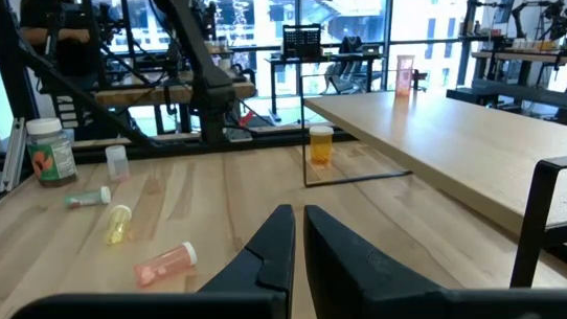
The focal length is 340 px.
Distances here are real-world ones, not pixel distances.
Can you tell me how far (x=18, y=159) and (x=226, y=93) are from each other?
0.41 meters

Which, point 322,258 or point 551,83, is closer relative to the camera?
point 322,258

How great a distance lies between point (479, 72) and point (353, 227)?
402.1 cm

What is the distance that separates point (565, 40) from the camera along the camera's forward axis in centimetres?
295.6

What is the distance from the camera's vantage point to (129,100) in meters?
1.61

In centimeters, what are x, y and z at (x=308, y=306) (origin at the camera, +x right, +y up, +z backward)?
(2.2, -13.7, -31.2)

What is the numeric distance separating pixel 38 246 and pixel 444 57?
4791 millimetres

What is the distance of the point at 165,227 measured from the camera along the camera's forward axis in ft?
1.47

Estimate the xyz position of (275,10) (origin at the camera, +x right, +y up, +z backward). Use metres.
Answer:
(-0.097, 1.754, -4.002)

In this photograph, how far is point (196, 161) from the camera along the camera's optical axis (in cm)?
68.6

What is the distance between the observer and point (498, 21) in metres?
3.55

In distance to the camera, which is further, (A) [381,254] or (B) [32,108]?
(B) [32,108]

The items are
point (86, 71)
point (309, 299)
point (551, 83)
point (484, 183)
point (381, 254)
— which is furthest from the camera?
point (551, 83)

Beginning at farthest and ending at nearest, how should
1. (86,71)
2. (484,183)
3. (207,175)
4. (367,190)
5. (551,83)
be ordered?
(551,83) → (86,71) → (207,175) → (367,190) → (484,183)

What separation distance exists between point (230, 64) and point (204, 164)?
1901 mm

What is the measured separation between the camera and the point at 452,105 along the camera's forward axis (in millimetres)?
449

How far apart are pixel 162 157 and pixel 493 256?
1.995ft

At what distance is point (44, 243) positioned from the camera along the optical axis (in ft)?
1.36

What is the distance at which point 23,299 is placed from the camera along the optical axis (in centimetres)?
32.1

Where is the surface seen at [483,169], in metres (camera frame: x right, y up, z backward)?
(0.138, -0.007, -0.236)

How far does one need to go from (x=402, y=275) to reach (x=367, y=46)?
462.5 centimetres

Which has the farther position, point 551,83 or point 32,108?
point 551,83

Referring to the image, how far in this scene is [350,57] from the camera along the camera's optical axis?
4300 millimetres
